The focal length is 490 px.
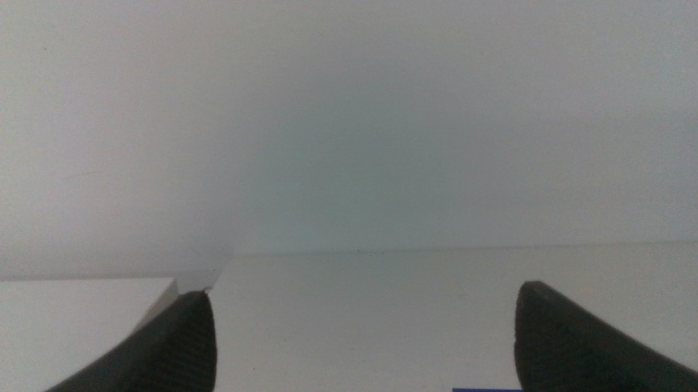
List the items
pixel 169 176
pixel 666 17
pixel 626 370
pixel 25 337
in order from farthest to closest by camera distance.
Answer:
1. pixel 169 176
2. pixel 666 17
3. pixel 25 337
4. pixel 626 370

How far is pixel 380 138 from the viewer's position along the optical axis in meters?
0.60

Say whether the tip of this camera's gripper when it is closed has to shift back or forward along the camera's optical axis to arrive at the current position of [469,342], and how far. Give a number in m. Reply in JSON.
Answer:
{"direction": "forward", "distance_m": 0.346}

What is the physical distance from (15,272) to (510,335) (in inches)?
25.97

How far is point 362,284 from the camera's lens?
583mm

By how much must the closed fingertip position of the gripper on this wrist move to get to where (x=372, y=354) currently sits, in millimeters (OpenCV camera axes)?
(13, 116, 339)

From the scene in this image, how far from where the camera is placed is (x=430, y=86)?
1.905ft

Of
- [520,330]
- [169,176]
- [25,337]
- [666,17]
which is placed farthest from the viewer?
[169,176]

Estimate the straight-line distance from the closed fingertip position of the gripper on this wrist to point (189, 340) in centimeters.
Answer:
4.1

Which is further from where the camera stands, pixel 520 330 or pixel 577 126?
pixel 577 126

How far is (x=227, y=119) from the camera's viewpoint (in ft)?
1.99

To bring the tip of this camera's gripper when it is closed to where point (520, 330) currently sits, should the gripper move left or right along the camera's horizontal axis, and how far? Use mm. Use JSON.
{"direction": "right", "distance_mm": 35}

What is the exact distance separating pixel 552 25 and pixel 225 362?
49.4 cm

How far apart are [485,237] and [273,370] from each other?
333 mm

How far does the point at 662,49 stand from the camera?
556 mm

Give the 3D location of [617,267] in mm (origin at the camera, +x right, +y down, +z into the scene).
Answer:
(310, 81, 584)

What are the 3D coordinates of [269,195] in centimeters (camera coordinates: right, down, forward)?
(-10.9, -0.4, 63.8)

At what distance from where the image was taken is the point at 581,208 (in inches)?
24.64

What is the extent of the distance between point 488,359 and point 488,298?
4.18 inches

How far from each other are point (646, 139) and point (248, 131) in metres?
0.48

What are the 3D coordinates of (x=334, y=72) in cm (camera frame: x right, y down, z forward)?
(-2.3, -14.8, 58.0)

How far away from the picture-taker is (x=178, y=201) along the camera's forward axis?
2.121 ft

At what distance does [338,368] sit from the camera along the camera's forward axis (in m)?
0.44

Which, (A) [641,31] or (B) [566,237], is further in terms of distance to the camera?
(B) [566,237]

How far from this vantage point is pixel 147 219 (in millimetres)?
657

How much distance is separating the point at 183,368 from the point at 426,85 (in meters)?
0.52

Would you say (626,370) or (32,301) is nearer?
(626,370)
